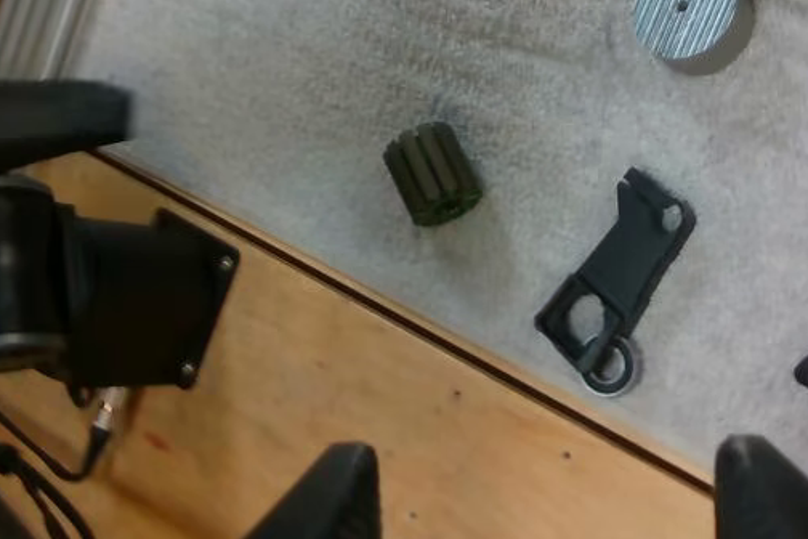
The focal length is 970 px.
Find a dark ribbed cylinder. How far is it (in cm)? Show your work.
Position in the image: (435, 175)
Edges: (410, 129), (455, 218)
Size in the image = √((455 - 410)² + (218 - 129)²) = 100 px
Physical size ≈ 5.2 cm
Depth = focal length · physical size / size in the image = 970 · 5.2 / 100 = 50.4 cm
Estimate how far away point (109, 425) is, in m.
0.618
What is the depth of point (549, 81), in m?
0.505
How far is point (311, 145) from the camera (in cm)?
58.1
